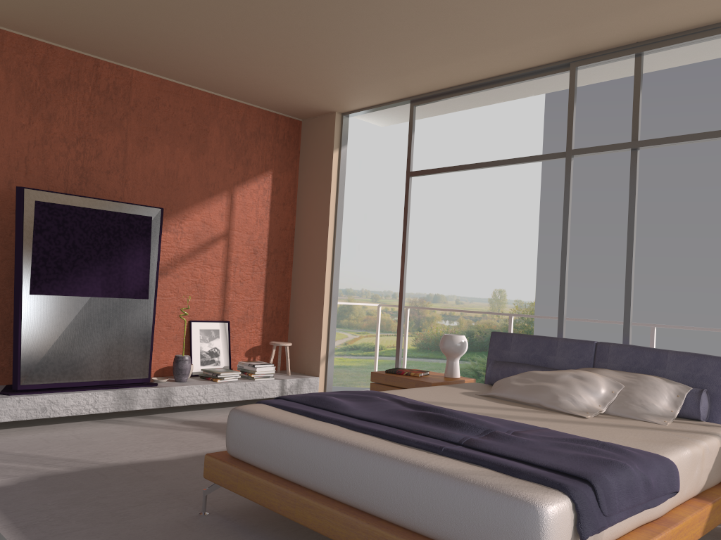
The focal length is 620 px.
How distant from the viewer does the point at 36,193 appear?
16.0 feet

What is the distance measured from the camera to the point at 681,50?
4693mm

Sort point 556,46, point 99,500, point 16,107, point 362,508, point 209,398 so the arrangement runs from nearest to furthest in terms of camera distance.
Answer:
point 362,508, point 99,500, point 556,46, point 16,107, point 209,398

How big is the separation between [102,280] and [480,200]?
2050 cm

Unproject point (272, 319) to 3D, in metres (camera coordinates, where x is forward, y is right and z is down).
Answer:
(6.96, -0.98, 0.55)

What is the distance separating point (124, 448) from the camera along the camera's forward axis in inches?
172

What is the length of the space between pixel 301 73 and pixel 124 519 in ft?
13.2

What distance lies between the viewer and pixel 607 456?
246cm

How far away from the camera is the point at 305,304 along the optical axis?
6936mm

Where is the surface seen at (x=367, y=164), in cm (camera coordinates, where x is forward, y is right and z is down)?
(2395, 26, -407)

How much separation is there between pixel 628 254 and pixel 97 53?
186 inches

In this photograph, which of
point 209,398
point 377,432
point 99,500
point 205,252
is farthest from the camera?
point 205,252

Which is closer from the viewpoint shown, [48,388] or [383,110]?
[48,388]

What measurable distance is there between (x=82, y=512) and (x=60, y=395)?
193 centimetres

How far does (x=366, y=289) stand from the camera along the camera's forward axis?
2378 centimetres

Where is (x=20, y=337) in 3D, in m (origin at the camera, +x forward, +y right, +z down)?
(4.74, -2.58, 0.52)

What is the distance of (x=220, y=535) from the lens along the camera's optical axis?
2.96 meters

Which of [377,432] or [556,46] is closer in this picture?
[377,432]

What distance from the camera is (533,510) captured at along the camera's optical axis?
198 cm

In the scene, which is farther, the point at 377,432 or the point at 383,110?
the point at 383,110

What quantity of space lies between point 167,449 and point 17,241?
1.98 meters

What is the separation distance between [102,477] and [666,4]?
15.0 ft

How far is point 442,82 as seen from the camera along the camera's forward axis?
224 inches
